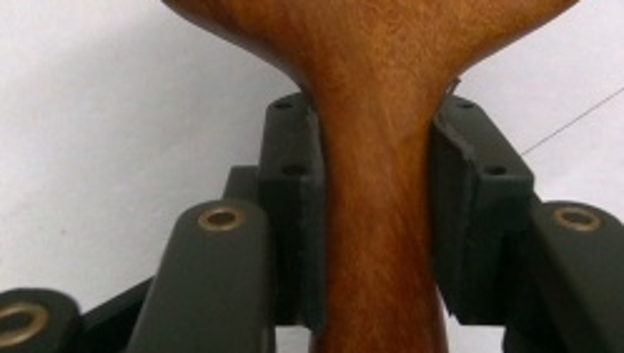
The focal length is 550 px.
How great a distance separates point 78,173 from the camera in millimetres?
173

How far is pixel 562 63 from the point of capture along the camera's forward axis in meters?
0.197

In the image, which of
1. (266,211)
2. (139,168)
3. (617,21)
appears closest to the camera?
(266,211)

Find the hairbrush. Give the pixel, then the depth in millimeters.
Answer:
(379, 78), 84 millimeters

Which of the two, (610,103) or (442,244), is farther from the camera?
(610,103)

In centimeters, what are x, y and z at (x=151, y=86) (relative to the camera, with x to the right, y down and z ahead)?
(-5.3, -3.0, 18.5)

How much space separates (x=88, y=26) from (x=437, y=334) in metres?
0.163

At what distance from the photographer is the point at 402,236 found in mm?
87

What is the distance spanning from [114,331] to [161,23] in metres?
0.144

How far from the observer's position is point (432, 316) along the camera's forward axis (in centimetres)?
8.6

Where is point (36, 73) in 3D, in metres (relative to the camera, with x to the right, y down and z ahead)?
(-0.091, -0.034, 0.184)

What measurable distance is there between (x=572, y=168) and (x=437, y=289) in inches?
4.68

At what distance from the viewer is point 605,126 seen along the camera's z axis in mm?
189

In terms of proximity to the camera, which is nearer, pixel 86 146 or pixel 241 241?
pixel 241 241

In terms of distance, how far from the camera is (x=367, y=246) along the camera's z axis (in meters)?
0.087

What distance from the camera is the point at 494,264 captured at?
8.1cm

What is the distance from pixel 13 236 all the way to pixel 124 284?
0.120 ft

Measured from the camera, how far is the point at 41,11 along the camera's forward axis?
19.2 centimetres
